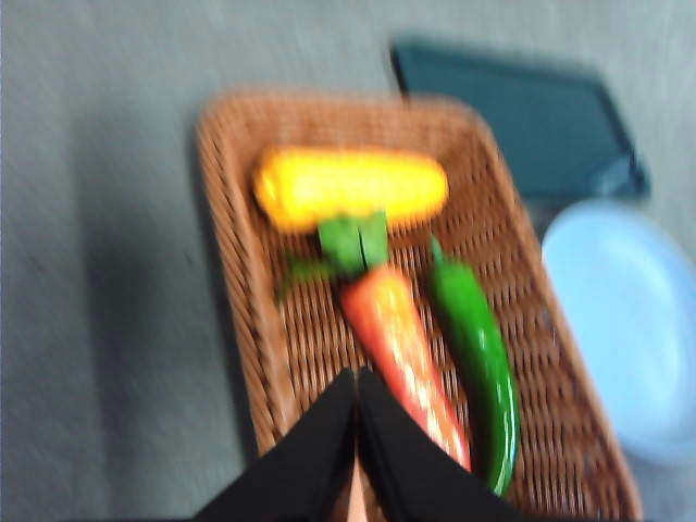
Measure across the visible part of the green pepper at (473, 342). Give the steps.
Physical size ~ 13.4 cm
Endpoints: (453, 260), (508, 483)
Size in the image = sqrt((508 - 453)**2 + (483 - 260)**2) = 230 px
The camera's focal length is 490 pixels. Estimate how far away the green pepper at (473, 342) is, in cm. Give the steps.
Distance = focal length * physical size / size in the image = 490 * 13.4 / 230 = 28.5 cm
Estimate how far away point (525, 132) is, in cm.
45.6
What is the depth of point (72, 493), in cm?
22.5
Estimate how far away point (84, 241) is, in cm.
27.0
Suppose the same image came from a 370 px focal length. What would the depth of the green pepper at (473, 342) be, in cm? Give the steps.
Distance = focal length * physical size / size in the image = 370 * 13.4 / 230 = 21.6 cm
